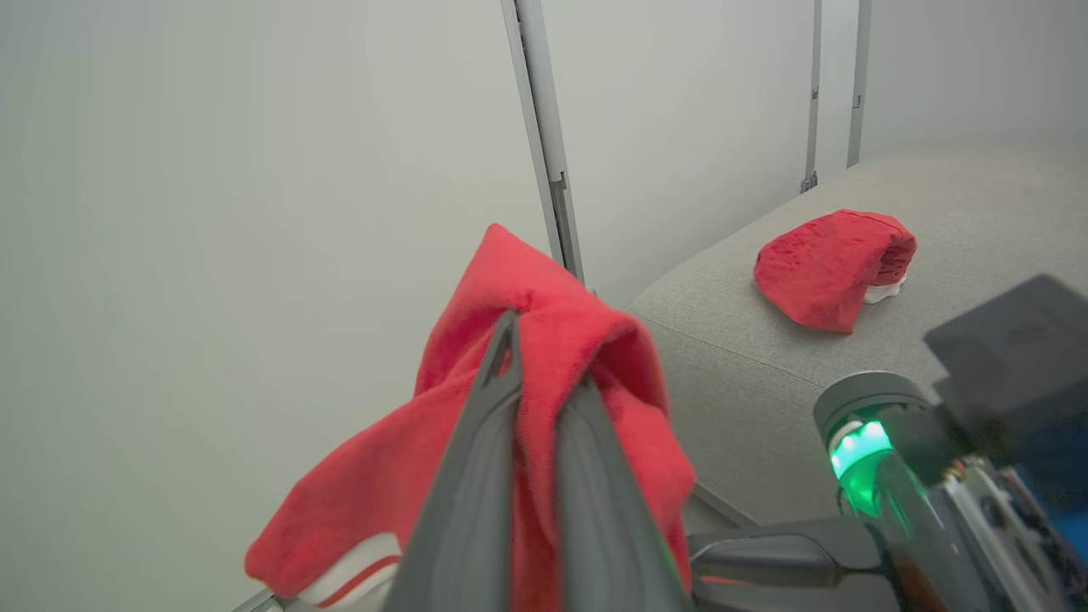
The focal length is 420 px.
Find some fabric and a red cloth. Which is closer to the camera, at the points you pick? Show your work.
Fabric: pixel (991, 201), depth ≈ 59.1 cm
Red cloth: pixel (844, 253), depth ≈ 40.2 cm
Compare the depths: 40.2 < 59.1
Closer to the camera: red cloth
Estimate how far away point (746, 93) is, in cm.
107.2
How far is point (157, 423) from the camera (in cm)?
48.1
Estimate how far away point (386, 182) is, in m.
0.587
